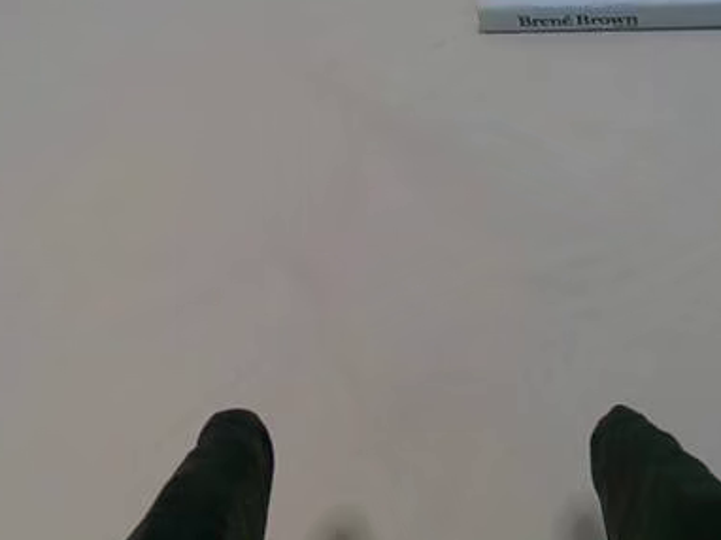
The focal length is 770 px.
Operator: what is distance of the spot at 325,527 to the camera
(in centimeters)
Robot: 18.9 cm
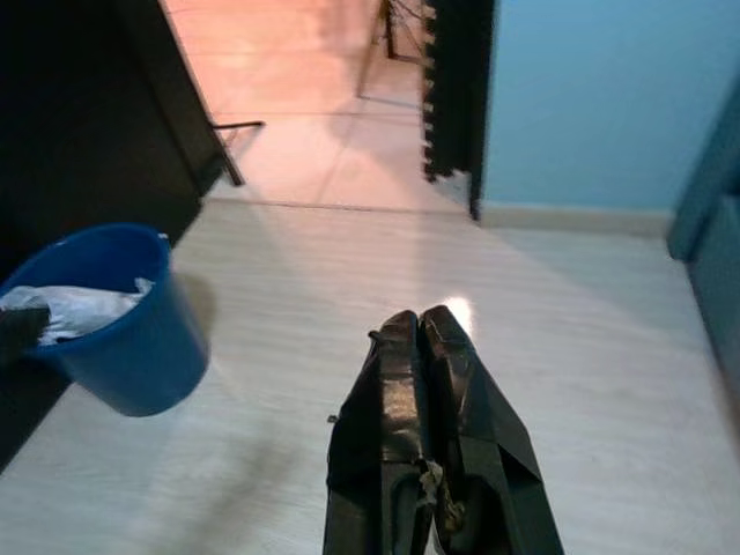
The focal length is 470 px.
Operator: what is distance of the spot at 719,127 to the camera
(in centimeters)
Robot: 80.7 cm
